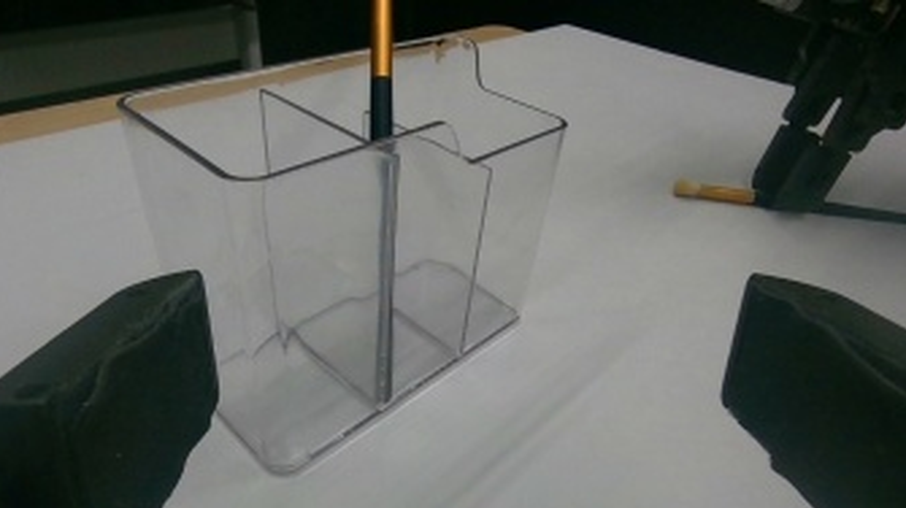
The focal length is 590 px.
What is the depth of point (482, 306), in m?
0.221
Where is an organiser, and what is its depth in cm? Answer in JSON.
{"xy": [355, 239], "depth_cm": 14.9}
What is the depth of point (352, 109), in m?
0.207
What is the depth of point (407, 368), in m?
0.203
